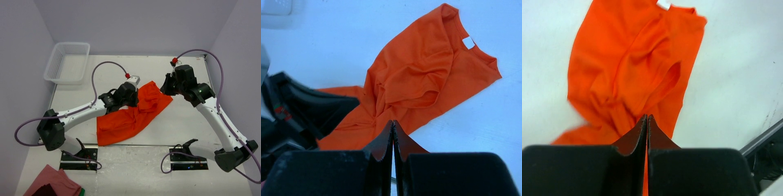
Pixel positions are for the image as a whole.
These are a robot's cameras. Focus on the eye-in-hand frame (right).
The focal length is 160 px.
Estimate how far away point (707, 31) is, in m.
0.345
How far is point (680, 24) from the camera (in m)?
0.301
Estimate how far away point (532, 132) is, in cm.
24.7
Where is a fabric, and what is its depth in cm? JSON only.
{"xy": [631, 65], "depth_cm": 26.6}
